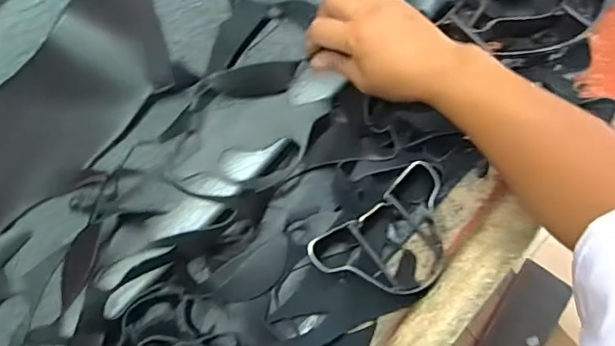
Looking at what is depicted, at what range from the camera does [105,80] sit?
1.450ft

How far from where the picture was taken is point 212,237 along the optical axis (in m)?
0.454

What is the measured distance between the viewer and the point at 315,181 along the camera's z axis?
49.4 centimetres

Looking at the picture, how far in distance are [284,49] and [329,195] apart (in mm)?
146

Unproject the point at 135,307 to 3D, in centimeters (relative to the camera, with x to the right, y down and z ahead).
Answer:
(-15.1, 11.7, 43.5)

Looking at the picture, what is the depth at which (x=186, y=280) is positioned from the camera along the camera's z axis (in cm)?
46.4

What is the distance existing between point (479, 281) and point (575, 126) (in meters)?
0.153

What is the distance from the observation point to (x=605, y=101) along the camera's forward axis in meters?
0.514

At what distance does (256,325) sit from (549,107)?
300 mm

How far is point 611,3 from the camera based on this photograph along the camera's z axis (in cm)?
53.3

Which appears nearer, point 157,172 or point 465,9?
point 157,172

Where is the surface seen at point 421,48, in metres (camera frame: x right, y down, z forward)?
(0.092, -0.101, 0.404)

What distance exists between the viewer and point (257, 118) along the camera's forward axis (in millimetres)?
465

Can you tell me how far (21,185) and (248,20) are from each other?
0.249 metres

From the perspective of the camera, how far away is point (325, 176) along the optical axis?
1.618ft

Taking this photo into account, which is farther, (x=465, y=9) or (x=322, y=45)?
(x=465, y=9)

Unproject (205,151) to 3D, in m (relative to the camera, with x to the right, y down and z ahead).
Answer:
(-0.094, -0.019, 0.456)

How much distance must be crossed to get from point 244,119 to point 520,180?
0.244m

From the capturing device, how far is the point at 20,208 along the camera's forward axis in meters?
0.429

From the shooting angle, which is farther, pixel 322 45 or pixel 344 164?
pixel 344 164

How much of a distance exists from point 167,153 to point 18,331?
191 millimetres
